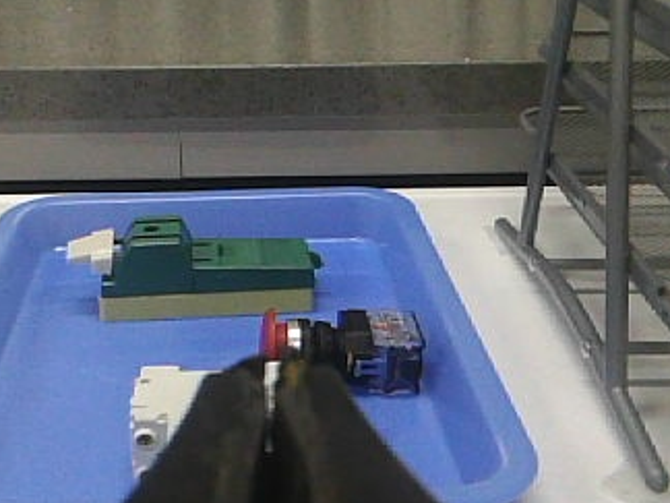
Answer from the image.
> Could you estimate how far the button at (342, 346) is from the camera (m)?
~0.490 metres
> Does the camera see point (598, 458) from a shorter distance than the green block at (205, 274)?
Yes
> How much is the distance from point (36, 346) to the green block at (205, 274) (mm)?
~98 millimetres
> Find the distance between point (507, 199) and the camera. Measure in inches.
~29.0 inches
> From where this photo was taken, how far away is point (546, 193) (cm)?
~71.2 centimetres
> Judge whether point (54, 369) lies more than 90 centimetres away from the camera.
No
